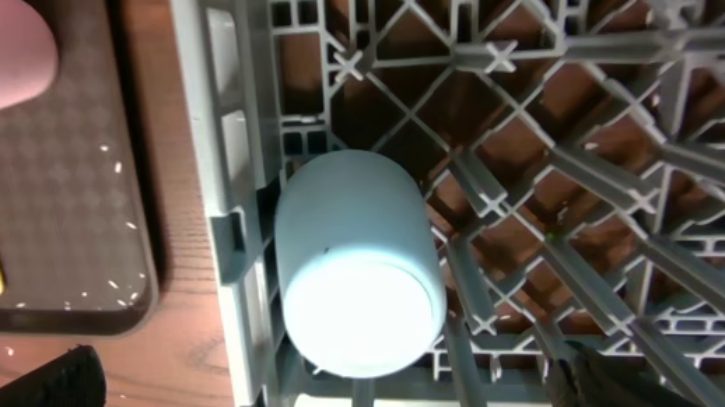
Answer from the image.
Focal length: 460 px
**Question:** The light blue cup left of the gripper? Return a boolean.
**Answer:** False

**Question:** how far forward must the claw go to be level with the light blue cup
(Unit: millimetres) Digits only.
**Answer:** 57

